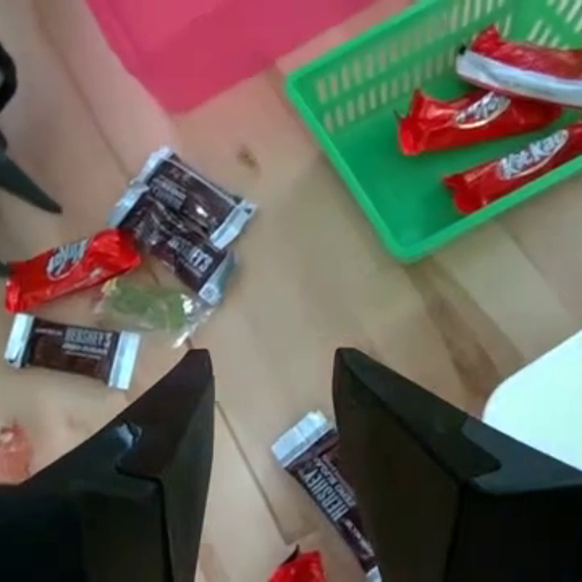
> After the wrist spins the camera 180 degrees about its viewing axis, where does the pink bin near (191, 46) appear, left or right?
right
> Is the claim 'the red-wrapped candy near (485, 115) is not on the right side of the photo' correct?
no
